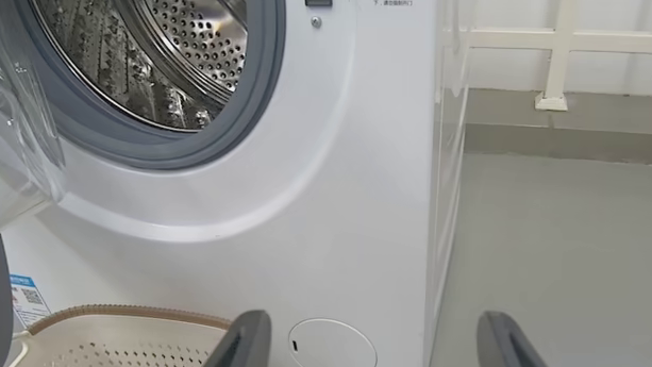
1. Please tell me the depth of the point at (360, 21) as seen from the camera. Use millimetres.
Roughly 400 millimetres.
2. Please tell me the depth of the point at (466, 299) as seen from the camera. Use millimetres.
Roughly 761 millimetres.
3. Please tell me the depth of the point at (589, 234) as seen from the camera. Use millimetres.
Roughly 886 millimetres.
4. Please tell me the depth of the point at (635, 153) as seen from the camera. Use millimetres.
Roughly 1089 millimetres.
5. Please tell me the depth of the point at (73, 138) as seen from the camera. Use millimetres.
Roughly 561 millimetres.
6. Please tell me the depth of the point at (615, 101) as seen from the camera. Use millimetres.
Roughly 1213 millimetres.
